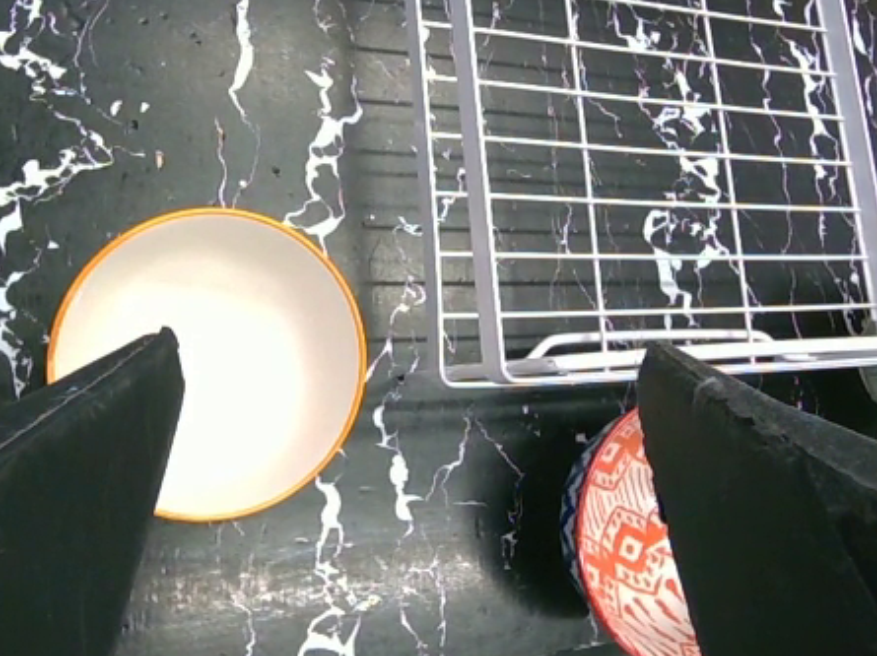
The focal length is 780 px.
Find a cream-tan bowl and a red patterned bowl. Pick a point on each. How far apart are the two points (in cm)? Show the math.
Cream-tan bowl: at (261, 312), depth ≈ 31.0 cm
Red patterned bowl: at (629, 578), depth ≈ 36.2 cm
Offset in the image plane ≈ 20.8 cm
Depth offset = 36.2 - 31.0 = 5.2 cm
Straight-line distance = √(offset in the image plane² + depth offset²) = √(20.8² + 5.2²) = 21.4 cm
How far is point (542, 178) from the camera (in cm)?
40.1
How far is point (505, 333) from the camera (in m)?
0.376
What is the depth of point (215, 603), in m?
0.310
